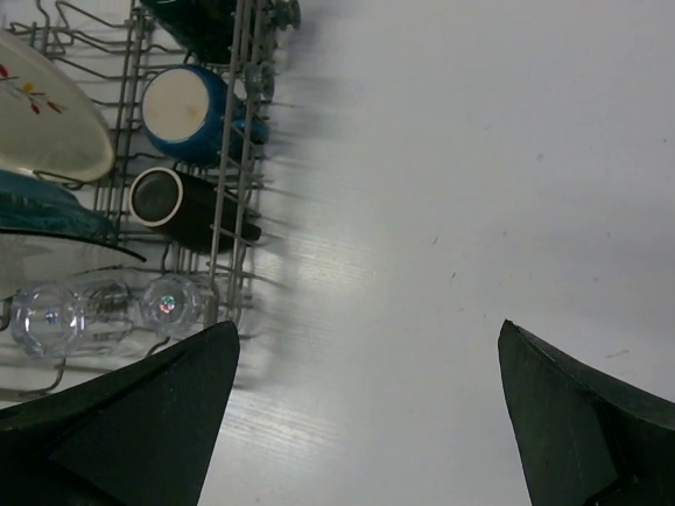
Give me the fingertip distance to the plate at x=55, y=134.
Around 41.3 cm, I'd say.
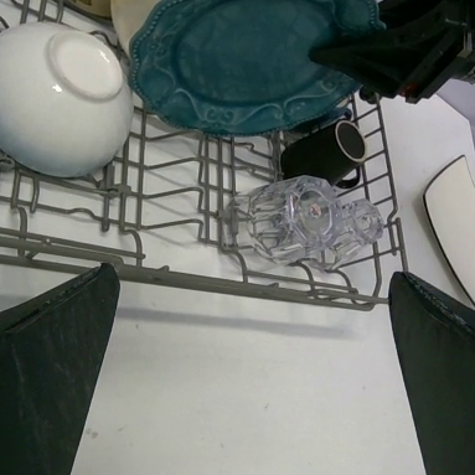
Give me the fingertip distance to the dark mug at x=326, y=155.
Around 37.7 cm, I'd say.
